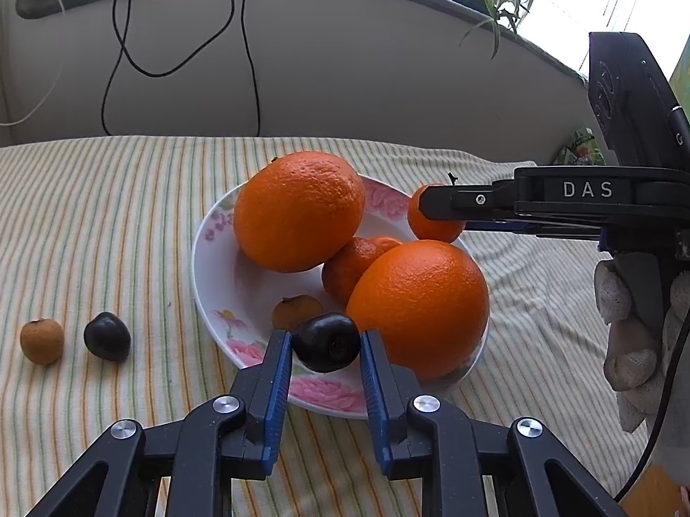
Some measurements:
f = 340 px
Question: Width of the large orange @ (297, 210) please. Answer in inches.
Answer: About 2.8 in across.

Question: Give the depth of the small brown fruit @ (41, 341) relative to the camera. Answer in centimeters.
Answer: Maybe 12.5 cm.

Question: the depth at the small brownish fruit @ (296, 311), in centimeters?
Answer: Around 16.9 cm.

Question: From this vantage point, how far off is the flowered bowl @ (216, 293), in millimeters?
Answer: 162 mm.

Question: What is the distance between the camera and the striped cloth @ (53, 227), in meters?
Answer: I'd estimate 0.190 m.

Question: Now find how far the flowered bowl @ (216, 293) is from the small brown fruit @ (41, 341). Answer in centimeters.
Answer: That's roughly 10.2 cm.

